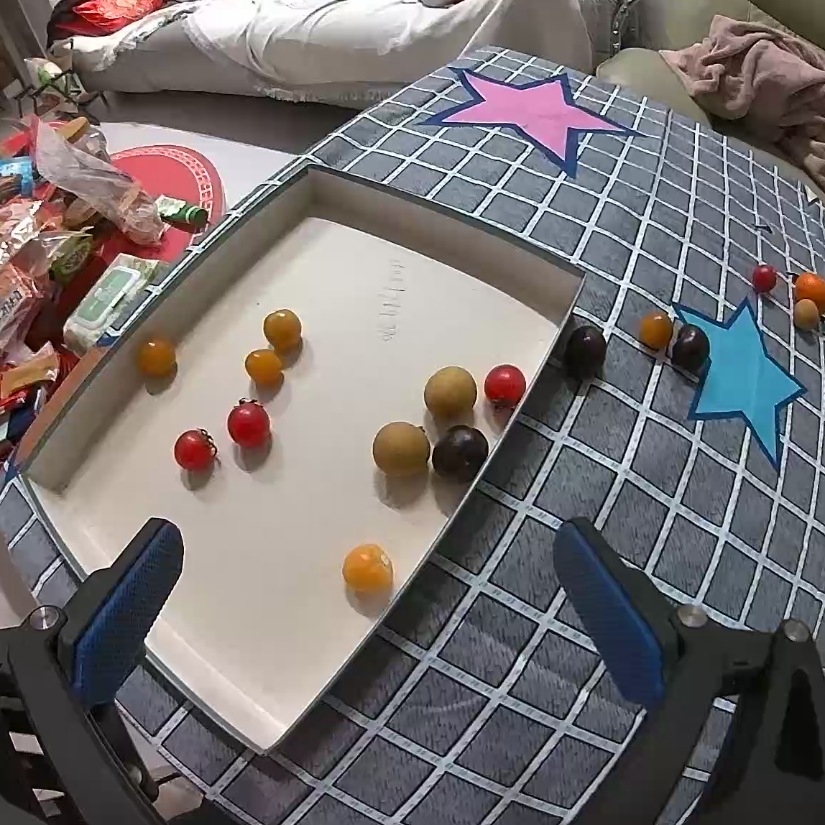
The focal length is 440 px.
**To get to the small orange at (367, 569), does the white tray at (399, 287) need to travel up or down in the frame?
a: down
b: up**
a

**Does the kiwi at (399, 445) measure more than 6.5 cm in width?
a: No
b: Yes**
a

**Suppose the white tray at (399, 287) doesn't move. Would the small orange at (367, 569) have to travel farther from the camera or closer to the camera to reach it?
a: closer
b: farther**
b

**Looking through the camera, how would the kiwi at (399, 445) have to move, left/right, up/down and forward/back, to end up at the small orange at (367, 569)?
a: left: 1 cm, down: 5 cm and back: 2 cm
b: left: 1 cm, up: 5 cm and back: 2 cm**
a

